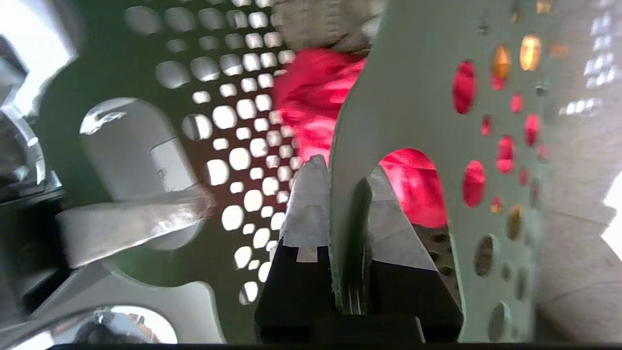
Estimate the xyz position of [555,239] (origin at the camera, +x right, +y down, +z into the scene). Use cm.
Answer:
(33.0, 8.5, 42.0)

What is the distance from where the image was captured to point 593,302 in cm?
42.0

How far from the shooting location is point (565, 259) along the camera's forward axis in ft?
1.385

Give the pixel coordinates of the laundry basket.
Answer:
(388, 97)

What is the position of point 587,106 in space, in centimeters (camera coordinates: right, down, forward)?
(28.1, -7.3, 31.7)

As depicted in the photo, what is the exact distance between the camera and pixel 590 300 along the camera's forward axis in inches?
16.57

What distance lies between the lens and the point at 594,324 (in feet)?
1.402

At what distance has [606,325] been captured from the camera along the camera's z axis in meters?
0.419

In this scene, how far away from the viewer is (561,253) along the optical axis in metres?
0.423

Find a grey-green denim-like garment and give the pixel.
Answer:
(316,22)

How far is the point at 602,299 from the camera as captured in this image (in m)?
0.412

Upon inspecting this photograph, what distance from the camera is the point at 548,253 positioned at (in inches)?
17.14

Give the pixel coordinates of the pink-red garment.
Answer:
[311,97]
